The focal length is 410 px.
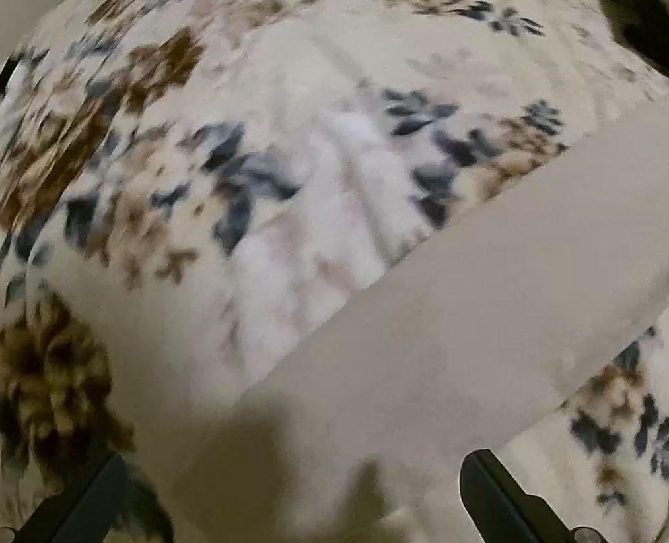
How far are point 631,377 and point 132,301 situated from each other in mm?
273

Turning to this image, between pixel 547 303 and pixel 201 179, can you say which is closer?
pixel 547 303

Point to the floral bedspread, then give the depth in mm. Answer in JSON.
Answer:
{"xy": [288, 163], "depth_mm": 234}

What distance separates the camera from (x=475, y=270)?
0.185m

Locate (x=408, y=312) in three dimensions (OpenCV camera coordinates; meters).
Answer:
(0.034, 0.018, 0.182)

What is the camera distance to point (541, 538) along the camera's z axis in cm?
6.3

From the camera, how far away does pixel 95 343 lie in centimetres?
21.0

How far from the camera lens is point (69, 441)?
19.2 cm

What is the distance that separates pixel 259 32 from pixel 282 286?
252mm

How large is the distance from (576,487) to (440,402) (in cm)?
7.9

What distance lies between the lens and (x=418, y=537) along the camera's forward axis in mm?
146

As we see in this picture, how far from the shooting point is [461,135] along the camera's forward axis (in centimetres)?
22.9

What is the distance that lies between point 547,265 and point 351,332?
0.104 meters

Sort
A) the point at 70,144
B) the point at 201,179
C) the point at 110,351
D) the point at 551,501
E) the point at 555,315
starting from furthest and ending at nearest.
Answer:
the point at 70,144
the point at 201,179
the point at 110,351
the point at 555,315
the point at 551,501

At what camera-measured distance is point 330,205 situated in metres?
0.216

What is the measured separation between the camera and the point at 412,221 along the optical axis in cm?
20.4

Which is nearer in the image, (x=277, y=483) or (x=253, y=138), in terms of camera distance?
(x=277, y=483)

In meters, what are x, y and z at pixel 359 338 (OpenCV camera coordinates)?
(0.012, 0.030, 0.181)
